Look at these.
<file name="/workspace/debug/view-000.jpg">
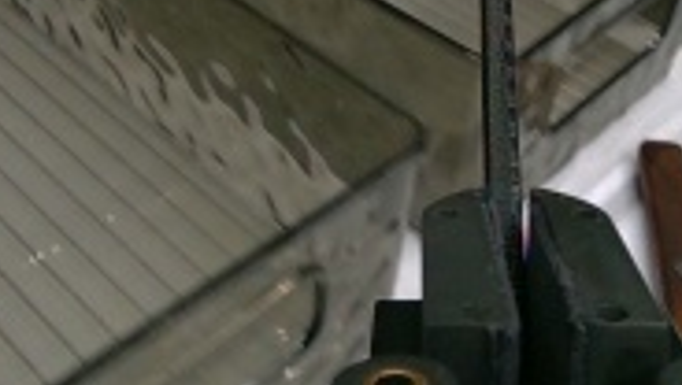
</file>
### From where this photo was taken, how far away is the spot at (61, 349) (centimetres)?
around 22.5 centimetres

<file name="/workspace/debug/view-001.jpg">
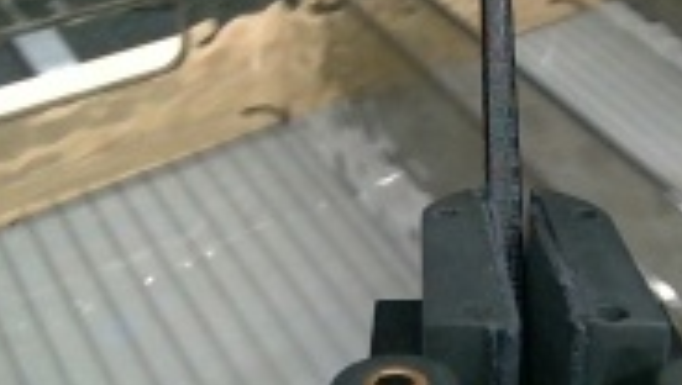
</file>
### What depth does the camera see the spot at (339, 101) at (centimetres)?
around 27.6 centimetres

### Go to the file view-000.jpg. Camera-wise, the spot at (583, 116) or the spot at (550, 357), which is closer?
the spot at (550, 357)

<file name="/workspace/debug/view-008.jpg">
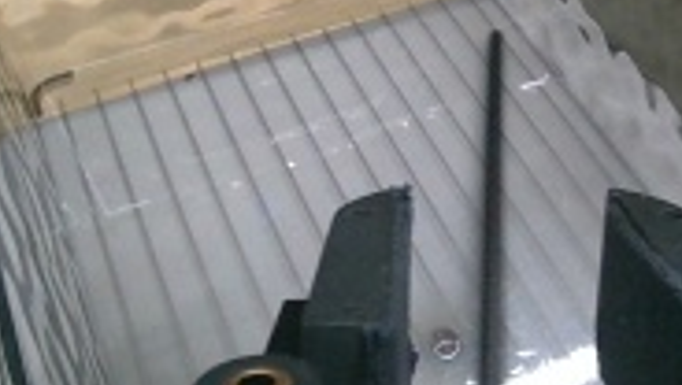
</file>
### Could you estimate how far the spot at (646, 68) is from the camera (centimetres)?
around 20.3 centimetres

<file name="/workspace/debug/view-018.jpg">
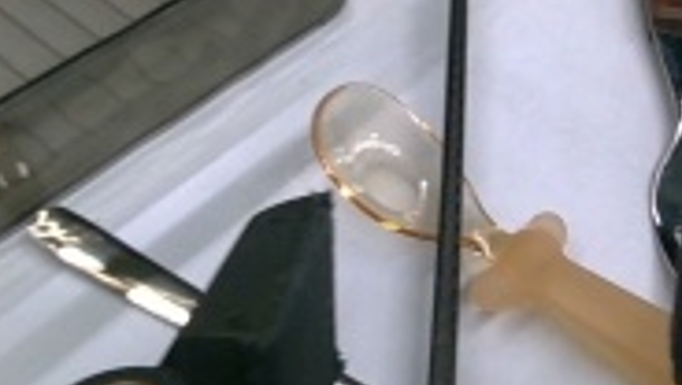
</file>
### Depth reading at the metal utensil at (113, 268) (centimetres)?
around 17.2 centimetres

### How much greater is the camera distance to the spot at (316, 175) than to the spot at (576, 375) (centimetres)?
around 3.3 centimetres

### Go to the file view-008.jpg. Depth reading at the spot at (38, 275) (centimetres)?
around 15.8 centimetres

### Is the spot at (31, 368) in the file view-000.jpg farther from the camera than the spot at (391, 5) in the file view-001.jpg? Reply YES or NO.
NO

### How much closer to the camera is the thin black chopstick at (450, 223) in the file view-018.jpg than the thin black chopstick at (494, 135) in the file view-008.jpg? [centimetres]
6.3 centimetres

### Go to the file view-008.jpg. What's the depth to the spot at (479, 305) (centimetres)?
around 20.0 centimetres

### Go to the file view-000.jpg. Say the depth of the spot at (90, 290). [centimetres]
around 23.8 centimetres

